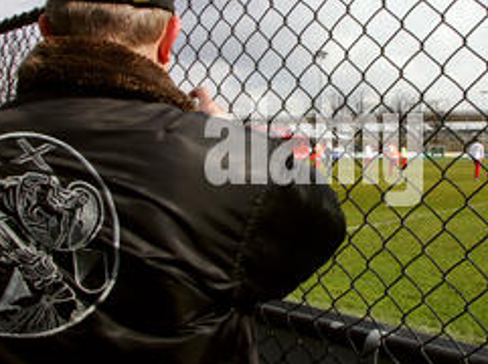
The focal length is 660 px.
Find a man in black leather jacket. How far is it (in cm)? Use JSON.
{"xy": [108, 241], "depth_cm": 94.3}
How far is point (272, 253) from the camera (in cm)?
101.7
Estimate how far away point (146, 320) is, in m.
0.950
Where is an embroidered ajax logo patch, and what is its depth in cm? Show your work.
Pixel: (25, 235)
Endpoints: (13, 134), (39, 336)
Size in pixels = sqrt((39 - 13)^2 + (336 - 134)^2) = 204 px
True size ≈ 30.0 cm
Depth = focal length * true size / size in pixels = 660 * 30.0 / 204 = 97.1 cm
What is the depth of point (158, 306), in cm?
94.9
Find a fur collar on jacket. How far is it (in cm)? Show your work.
Pixel: (96, 71)
Endpoints: (23, 61), (193, 102)
Size in pixels = sqrt((193 - 23)^2 + (102 - 61)^2) = 175 px
True size ≈ 27.3 cm
Depth = focal length * true size / size in pixels = 660 * 27.3 / 175 = 103.0 cm
